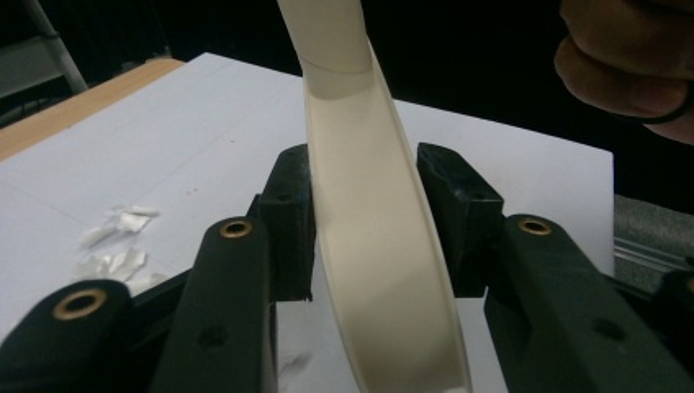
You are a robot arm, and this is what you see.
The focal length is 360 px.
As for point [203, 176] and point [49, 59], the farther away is point [49, 59].
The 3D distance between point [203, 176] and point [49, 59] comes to 1577 mm.
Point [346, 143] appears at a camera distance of 98 mm.
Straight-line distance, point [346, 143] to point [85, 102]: 471 mm.
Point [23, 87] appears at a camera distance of 1333 mm.
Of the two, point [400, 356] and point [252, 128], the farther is point [252, 128].
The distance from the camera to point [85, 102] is 429 mm.
